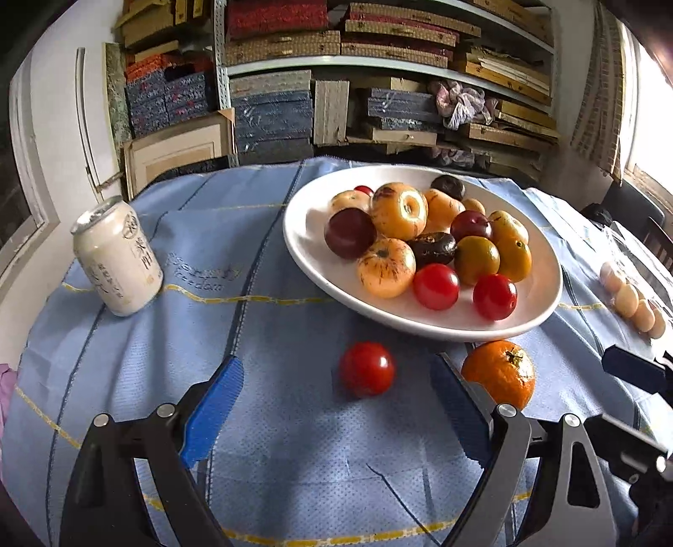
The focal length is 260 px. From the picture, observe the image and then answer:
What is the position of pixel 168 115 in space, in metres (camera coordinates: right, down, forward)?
(-0.895, -0.903, 0.923)

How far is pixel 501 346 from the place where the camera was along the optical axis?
4.46 inches

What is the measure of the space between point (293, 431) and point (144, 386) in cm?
10.5

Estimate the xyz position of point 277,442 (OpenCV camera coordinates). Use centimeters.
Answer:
(-3.1, 8.0, 11.4)

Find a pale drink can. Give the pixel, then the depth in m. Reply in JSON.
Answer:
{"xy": [117, 257], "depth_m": 0.136}

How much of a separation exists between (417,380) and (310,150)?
1.282m

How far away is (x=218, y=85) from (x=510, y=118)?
1.486 m

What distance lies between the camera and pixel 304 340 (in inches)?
6.34

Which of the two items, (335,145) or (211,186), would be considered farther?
(335,145)

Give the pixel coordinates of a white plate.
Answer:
(303,253)

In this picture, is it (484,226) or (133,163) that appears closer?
(484,226)

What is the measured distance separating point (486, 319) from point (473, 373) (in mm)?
57

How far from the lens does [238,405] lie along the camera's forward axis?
127mm

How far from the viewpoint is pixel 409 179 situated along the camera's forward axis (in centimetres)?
29.2

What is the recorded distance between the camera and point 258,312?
6.95 inches

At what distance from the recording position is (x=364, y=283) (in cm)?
16.7

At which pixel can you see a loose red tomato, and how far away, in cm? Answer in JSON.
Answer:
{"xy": [367, 368], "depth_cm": 12.1}

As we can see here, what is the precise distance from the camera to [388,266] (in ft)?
0.519

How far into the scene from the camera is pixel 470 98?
92.2 cm

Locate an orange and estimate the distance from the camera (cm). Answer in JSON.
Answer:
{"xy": [499, 375], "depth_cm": 10.3}

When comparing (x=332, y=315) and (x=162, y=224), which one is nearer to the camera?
(x=332, y=315)
